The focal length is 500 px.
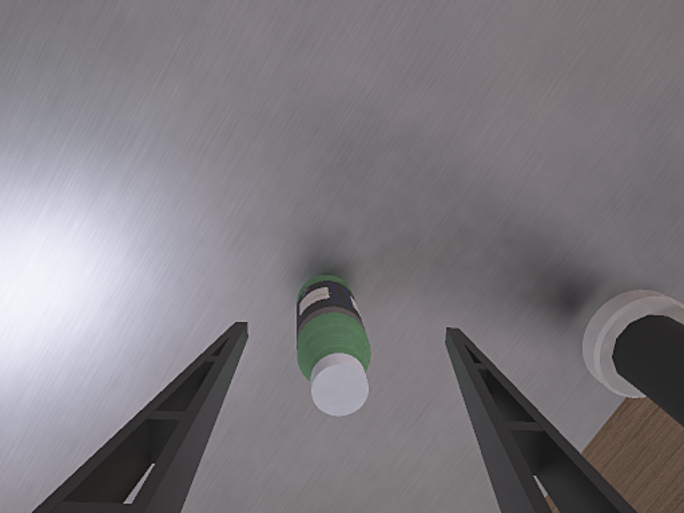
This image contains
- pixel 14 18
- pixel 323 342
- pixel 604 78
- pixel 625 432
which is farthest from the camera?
pixel 625 432

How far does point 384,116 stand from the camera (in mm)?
361

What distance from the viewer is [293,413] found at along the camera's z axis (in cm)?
41.4

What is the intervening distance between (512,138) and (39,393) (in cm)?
41.2

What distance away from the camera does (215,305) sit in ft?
1.262

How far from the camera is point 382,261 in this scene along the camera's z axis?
388 mm

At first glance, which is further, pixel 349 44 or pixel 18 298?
pixel 18 298

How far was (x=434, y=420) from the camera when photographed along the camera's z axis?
427 mm

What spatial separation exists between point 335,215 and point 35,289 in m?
0.229

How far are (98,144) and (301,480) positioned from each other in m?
0.313

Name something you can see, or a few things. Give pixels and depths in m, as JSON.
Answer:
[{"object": "bottle", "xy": [331, 345], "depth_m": 0.278}]

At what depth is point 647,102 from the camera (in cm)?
37.5

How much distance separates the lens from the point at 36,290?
37.0 centimetres

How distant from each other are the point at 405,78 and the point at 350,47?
0.144 ft

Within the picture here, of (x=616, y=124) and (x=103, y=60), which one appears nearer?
(x=103, y=60)

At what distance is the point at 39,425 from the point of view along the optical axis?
0.397m

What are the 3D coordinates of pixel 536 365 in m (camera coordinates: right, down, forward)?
(0.164, 0.092, 0.423)

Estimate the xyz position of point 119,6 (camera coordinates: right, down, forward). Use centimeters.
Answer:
(-14.6, -16.4, 32.8)
